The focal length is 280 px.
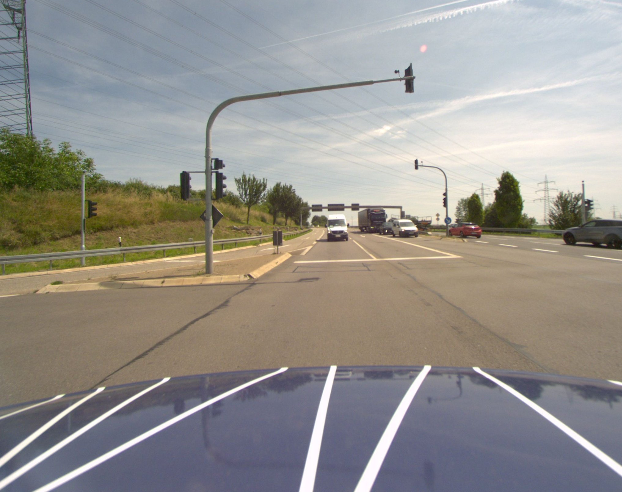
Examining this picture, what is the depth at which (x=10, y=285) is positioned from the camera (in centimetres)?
1132

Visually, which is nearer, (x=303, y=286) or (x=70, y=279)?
(x=303, y=286)

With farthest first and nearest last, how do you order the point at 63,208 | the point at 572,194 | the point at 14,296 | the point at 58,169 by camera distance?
the point at 572,194 > the point at 58,169 > the point at 63,208 > the point at 14,296

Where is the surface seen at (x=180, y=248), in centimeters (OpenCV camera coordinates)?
(-776, 12, 1760)

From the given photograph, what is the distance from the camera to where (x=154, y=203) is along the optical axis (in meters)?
23.4

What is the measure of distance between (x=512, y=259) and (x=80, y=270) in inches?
762

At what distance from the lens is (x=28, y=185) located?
1983cm

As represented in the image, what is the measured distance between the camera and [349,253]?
15742mm

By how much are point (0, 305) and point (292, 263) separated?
837cm

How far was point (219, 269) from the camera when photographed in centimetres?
1042

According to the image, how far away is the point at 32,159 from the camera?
20547mm

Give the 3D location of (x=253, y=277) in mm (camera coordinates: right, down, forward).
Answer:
(-1683, 937, 8694)

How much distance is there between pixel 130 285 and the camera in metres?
8.38

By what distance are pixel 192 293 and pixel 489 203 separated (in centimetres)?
8648

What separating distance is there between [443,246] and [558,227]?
2367cm

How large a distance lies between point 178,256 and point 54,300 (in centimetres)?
1026

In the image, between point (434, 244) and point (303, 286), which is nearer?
point (303, 286)

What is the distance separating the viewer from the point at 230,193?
3897 cm

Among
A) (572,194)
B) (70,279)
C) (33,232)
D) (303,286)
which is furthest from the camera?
(572,194)

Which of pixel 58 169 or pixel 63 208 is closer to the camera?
pixel 63 208

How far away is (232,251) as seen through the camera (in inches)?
823

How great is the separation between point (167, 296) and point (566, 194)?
1586 inches

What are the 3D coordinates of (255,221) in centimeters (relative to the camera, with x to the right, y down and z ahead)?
(-688, -318, 3633)
